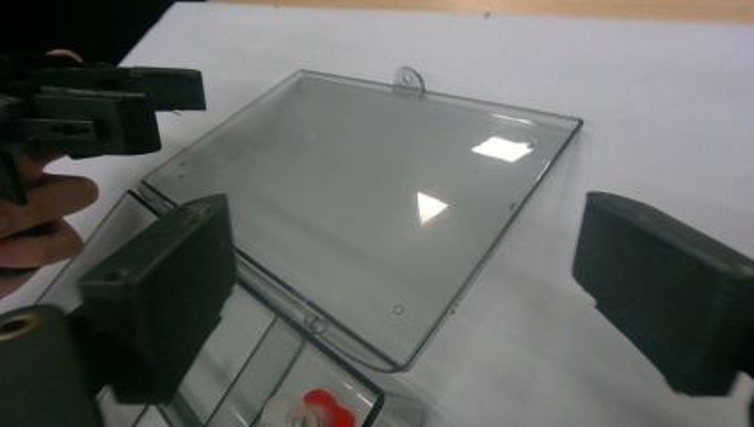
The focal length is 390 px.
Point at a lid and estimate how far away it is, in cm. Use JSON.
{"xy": [377, 177], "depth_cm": 19.4}
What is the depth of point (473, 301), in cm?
14.6
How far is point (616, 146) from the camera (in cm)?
15.1
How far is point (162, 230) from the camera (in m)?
0.08
